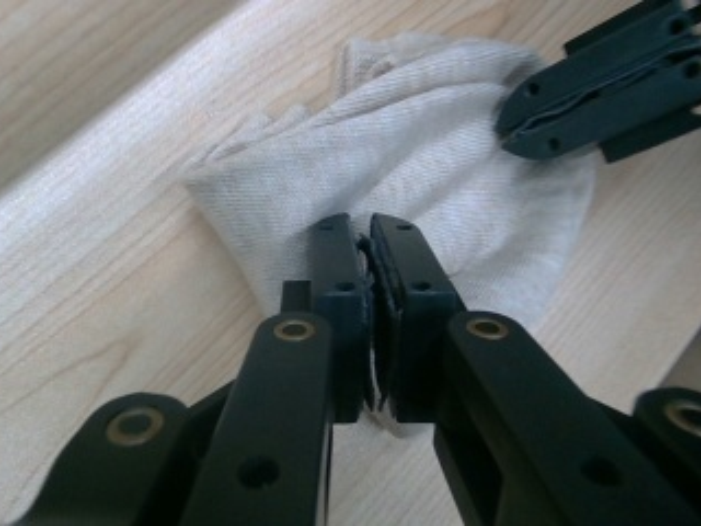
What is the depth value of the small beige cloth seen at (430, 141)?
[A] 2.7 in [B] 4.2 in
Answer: [B] 4.2 in
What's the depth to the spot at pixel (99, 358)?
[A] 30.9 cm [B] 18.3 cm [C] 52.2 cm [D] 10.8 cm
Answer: [D] 10.8 cm
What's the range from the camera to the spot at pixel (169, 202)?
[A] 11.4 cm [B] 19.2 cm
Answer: [A] 11.4 cm
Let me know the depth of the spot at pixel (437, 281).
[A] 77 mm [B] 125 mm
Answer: [A] 77 mm
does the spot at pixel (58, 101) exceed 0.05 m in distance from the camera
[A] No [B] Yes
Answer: [B] Yes
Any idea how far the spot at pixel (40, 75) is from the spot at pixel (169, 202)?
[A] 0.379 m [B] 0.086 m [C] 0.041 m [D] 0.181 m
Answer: [C] 0.041 m
